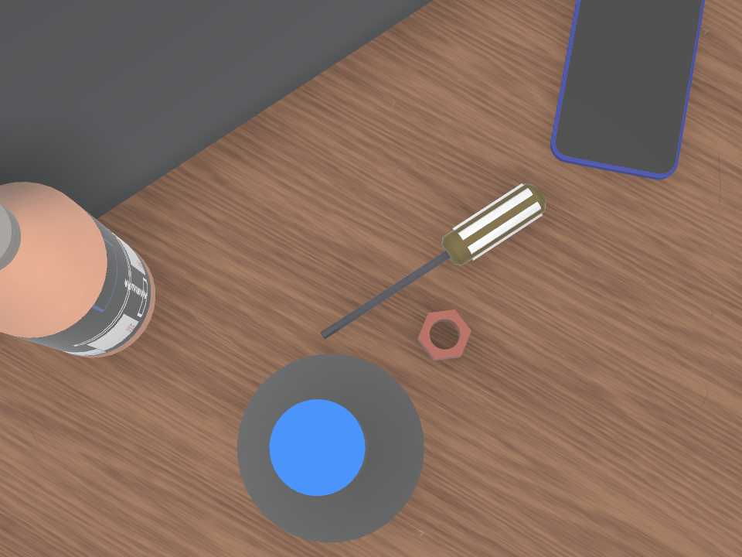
Guess how far the bottle at (330, 448) is from the lens.
A: 27.8 inches
B: 92.2 inches
C: 50.6 inches
D: 15.2 inches
Answer: D: 15.2 inches
Which is closer to the camera if you compare the spot at (485, 114) and the spot at (117, 287)?
A: the spot at (485, 114)
B: the spot at (117, 287)
Answer: B: the spot at (117, 287)
Is the gap between the camera and the nut at (450, 319) smaller than 20 inches?
A: Yes
B: No
Answer: B: No
Quick one: depth of the spot at (733, 186)?
A: 14.2 inches
B: 54.1 inches
C: 27.7 inches
Answer: C: 27.7 inches
Between the screwdriver at (468, 240) and the spot at (485, 114), how far is it?
A: 6.9 inches
B: 3.2 inches
C: 14.9 inches
Answer: B: 3.2 inches
Camera distance of the spot at (475, 463)?
A: 50.1 inches
B: 7.8 inches
C: 26.9 inches
D: 14.5 inches
Answer: C: 26.9 inches
How far from the camera would you say the screwdriver at (468, 240) is?
A: 5.8 inches
B: 26.8 inches
C: 9.7 inches
D: 16.1 inches
Answer: B: 26.8 inches
